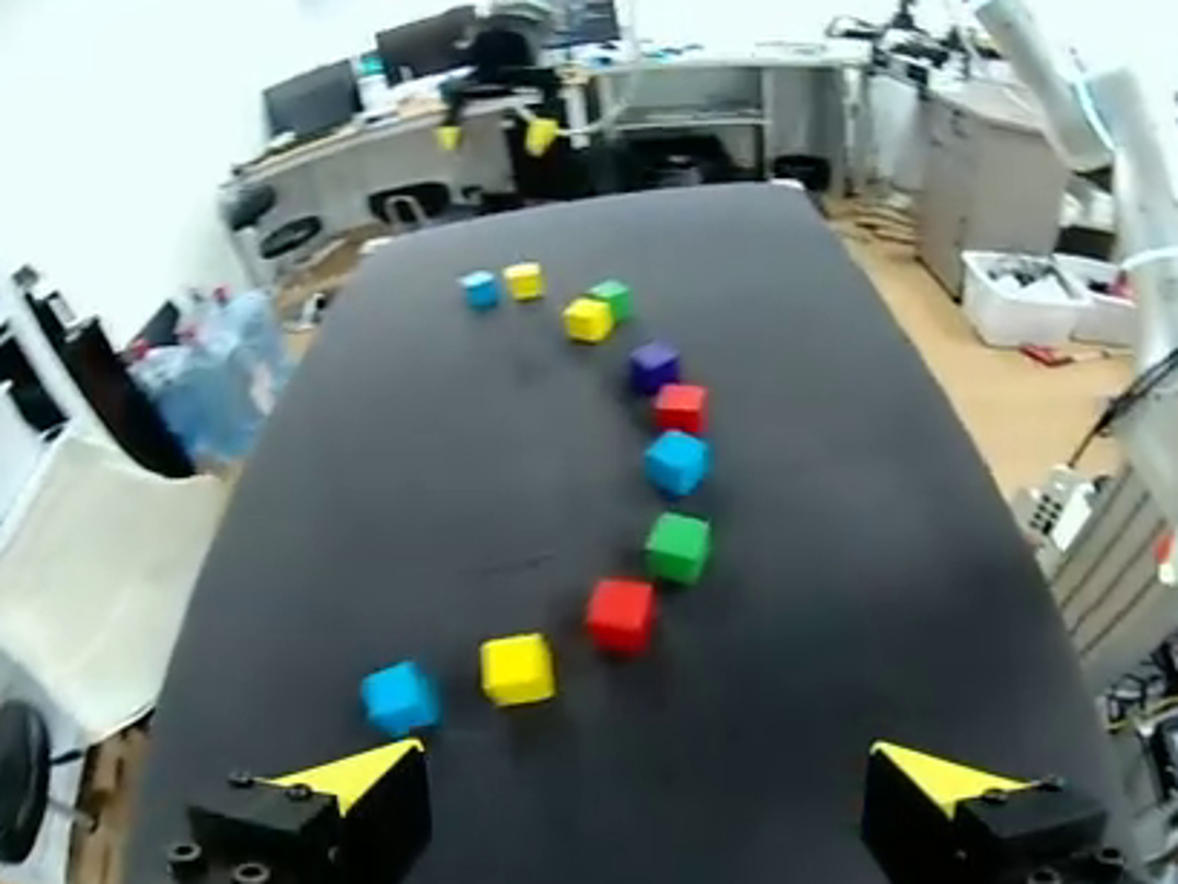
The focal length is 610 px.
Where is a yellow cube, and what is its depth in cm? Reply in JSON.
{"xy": [516, 669], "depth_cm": 33.4}
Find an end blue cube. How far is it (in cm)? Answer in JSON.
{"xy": [401, 695], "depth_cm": 32.9}
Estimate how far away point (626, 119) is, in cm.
236.4
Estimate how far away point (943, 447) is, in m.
0.448
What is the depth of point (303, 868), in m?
0.060
